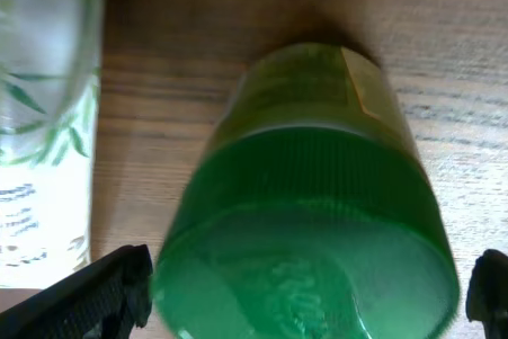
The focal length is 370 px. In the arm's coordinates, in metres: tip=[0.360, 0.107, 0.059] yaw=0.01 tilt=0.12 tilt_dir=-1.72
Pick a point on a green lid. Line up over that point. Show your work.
Green lid: pixel (308, 237)
Where the gripper would land: (309, 134)
Gap right in the picture ≈ 0.001 m
Gap up in the picture ≈ 0.029 m (measured parallel to the ground, though from here the point appears below the landing spot)
Picture right, in the arm's axes = (cos(yaw), sin(yaw)) = (cos(0.01), sin(0.01)) = (1.000, 0.010)
Picture up, in the arm's axes = (-sin(yaw), cos(yaw)) = (-0.010, 1.000)
Move = gap right · picture right + gap up · picture up = 0.001 · (1.000, 0.010) + 0.029 · (-0.010, 1.000) = (0.001, 0.029) m
Target = tip + move = (0.360, 0.107) + (0.001, 0.029) = (0.361, 0.136) m
Length of the move = √(0.001² + 0.029²) = 0.029 m
Lined up before moving (within 0.02 m)? 0.029 ≥ 0.02, so no
